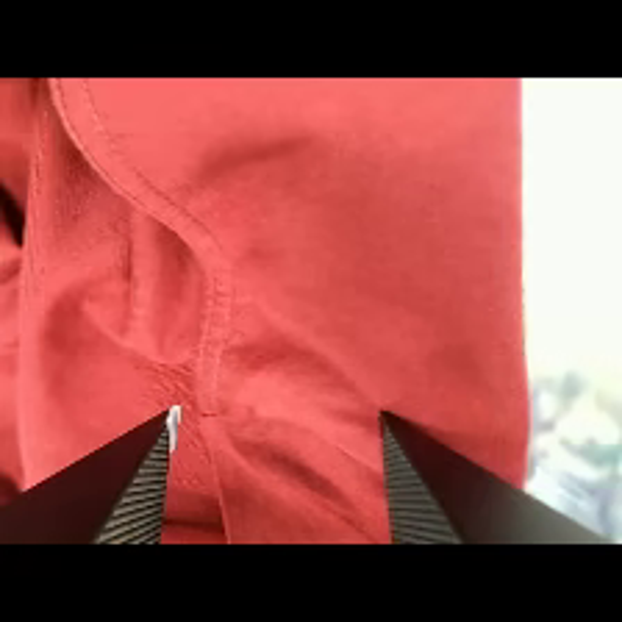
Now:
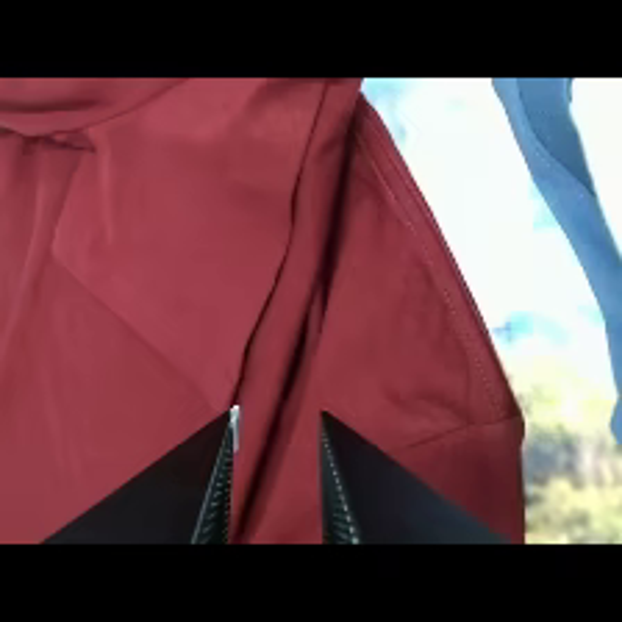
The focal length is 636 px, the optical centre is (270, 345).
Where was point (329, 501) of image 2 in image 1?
on the gripper
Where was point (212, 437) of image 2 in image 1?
on the gripper
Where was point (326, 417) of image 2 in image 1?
on the gripper
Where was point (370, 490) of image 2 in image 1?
on the gripper
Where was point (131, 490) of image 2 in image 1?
on the gripper
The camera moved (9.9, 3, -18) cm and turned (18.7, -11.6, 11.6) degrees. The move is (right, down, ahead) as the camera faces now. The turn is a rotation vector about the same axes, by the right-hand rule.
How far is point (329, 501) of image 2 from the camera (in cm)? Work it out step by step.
Match in image 1: it moves with the camera, so can't triangulate
Estimated depth ≈ 17.9 cm
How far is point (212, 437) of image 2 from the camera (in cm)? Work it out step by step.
Match in image 1: it moves with the camera, so can't triangulate
Estimated depth ≈ 17.4 cm
